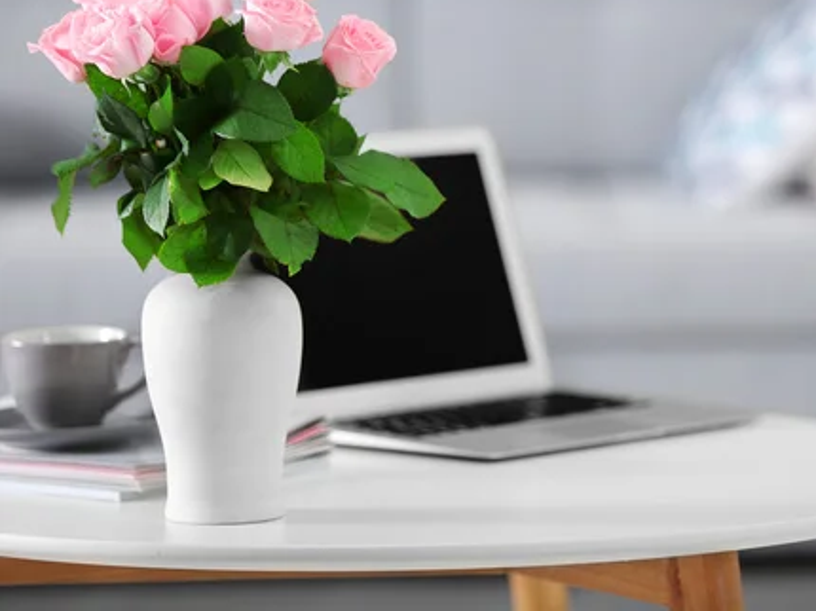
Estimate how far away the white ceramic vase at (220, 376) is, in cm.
265.8
